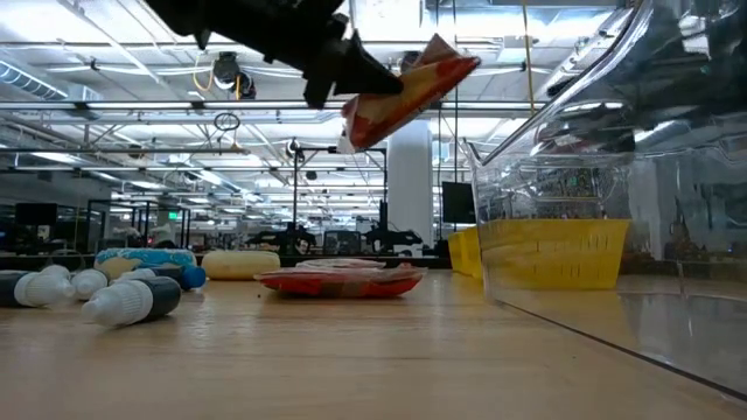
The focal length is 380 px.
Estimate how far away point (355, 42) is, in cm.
36.8
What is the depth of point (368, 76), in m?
0.407
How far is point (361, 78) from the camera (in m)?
0.408
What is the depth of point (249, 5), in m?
0.354
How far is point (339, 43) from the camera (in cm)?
33.6
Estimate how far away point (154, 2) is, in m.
0.359
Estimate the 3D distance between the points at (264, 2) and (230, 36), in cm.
4.8
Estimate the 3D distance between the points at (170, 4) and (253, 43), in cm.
8.1
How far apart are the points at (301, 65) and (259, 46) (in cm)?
4.4
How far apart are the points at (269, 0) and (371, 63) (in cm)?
11.3
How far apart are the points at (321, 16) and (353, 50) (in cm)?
4.2
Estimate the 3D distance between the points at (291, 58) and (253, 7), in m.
0.055
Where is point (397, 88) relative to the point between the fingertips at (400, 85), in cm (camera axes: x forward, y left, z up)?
-0.4, 0.4, -0.4
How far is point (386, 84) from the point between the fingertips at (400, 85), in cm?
1.9
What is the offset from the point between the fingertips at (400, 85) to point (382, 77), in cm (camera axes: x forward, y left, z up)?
-1.8, 2.1, 0.3
